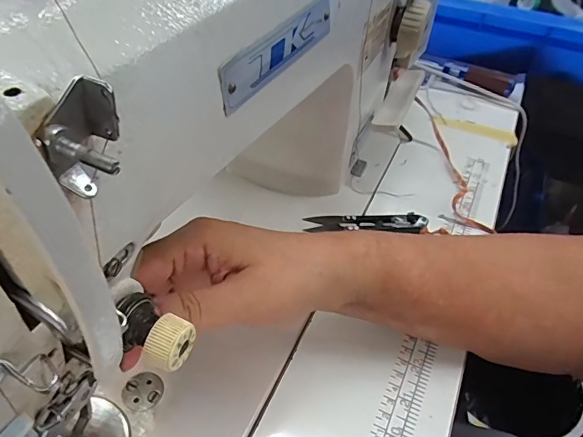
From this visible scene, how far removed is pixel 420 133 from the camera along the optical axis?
0.498m

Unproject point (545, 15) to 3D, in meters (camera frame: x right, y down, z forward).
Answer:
(0.300, -0.240, 0.544)

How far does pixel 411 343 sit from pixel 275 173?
18.6 centimetres

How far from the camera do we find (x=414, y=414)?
0.935 feet

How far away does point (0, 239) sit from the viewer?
12.0 centimetres

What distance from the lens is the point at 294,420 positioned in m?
0.277

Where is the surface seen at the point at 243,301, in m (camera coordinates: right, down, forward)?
(-0.023, 0.041, 0.224)

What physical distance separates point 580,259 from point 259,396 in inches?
8.80

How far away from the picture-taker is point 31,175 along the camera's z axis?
0.121m

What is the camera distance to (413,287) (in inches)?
10.64

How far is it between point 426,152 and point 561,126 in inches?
11.22

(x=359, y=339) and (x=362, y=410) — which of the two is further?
(x=359, y=339)

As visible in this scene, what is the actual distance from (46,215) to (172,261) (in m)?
0.110

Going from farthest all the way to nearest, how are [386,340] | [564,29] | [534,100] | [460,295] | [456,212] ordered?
[534,100]
[564,29]
[456,212]
[386,340]
[460,295]

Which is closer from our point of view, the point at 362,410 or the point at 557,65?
the point at 362,410

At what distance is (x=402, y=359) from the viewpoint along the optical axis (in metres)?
0.311

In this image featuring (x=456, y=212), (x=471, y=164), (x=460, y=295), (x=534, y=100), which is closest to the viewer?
(x=460, y=295)

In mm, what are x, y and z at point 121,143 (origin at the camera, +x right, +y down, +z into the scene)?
(-55, -24, 147)

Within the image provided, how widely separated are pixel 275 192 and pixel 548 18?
0.402 m

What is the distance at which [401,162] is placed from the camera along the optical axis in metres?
0.473

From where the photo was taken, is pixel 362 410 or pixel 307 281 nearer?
pixel 307 281

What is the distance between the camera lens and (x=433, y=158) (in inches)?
18.93
